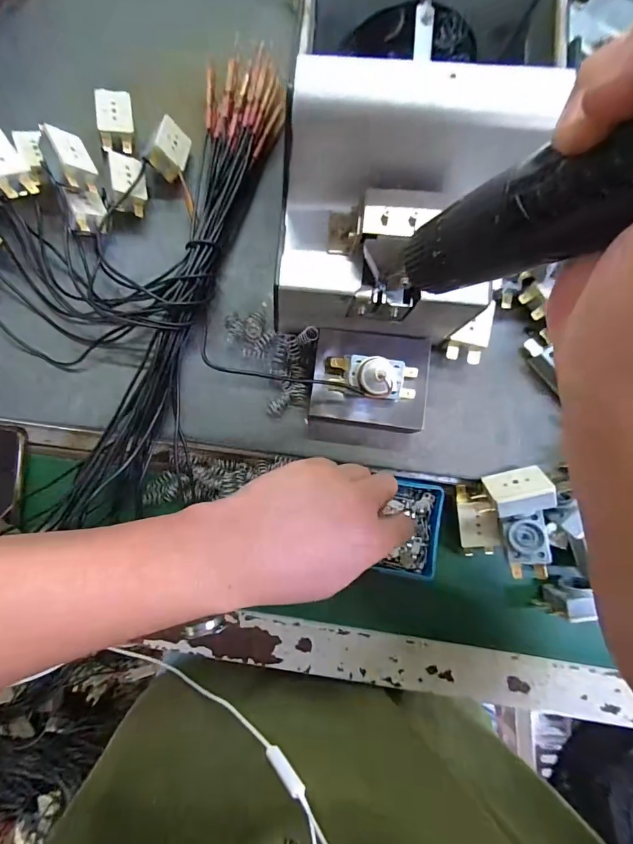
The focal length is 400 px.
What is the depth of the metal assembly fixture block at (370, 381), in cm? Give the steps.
Opposite edges: (314, 371), (427, 386)
Real size ≈ 8.6 cm
Size in the image = √((427 − 314)² + (386 − 371)²) = 114 px
Distance from the camera = focal length × real size / size in the image = 400 × 8.6 / 114 = 30.2 cm
